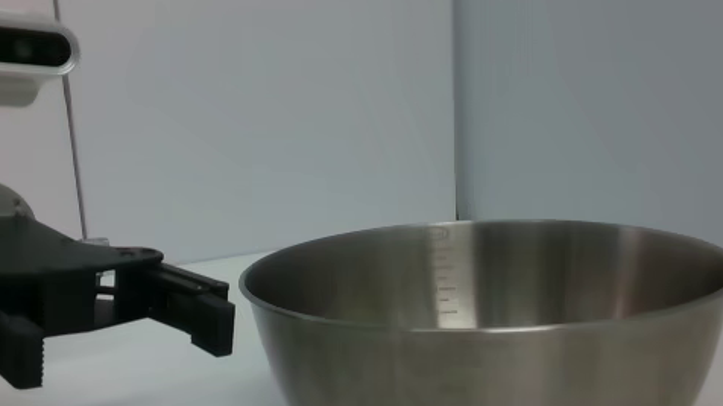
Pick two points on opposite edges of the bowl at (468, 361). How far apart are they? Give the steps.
Real size ≈ 17.8 cm
Edges: (273, 369), (712, 356)
Size in pixels = √((712 − 273)² + (369 − 356)²) = 439 px
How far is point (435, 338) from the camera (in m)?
0.326
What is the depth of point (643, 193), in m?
0.782
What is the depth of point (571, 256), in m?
0.500
